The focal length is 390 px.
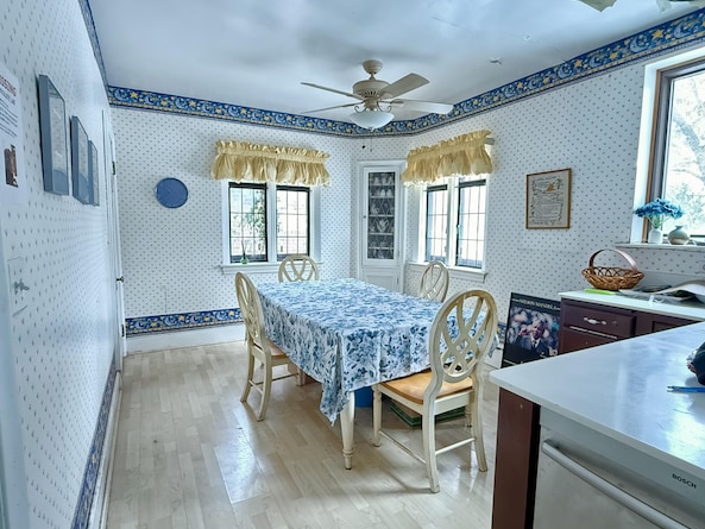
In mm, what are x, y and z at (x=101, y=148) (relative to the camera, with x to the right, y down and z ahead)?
(-1709, -794, 2692)

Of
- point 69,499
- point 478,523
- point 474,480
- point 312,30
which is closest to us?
point 69,499

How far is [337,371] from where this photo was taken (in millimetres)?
2020

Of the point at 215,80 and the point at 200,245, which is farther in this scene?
the point at 200,245

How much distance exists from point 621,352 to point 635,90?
2.33 metres

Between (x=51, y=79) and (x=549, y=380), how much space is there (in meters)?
1.76

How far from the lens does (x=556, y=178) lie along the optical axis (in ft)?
10.4

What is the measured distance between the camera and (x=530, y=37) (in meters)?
2.71

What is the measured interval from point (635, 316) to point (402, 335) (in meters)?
1.35

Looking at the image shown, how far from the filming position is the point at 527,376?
1.06 m

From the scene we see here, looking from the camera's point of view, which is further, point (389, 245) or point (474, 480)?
point (389, 245)

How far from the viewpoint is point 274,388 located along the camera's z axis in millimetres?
3257

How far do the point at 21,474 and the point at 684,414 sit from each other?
1.35m

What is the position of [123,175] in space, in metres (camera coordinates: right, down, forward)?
(-2.28, -0.89, 3.92)

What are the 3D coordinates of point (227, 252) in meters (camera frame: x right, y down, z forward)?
(-1.44, -0.14, 4.51)

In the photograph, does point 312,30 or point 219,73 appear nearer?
point 312,30

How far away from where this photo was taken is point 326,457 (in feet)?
7.44

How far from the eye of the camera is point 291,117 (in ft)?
15.5

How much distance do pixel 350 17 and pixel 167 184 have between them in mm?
2620

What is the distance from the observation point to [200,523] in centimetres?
176

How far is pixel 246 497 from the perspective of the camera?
193 centimetres

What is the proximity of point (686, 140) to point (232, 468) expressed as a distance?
3.56m

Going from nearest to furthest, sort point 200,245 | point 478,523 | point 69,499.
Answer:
point 69,499, point 478,523, point 200,245
